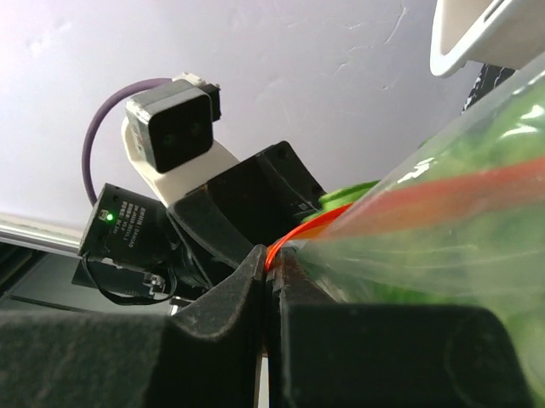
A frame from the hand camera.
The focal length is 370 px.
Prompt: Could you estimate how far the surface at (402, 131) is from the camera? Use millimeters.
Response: Around 652 millimeters.

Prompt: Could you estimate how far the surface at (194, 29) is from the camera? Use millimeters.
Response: Around 606 millimeters.

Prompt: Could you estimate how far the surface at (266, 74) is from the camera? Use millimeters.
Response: Around 630 millimeters.

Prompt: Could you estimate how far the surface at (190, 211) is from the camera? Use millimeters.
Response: Around 198 millimeters.

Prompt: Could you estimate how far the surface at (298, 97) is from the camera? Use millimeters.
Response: Around 643 millimeters.

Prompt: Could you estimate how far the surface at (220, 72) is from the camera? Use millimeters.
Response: Around 635 millimeters.

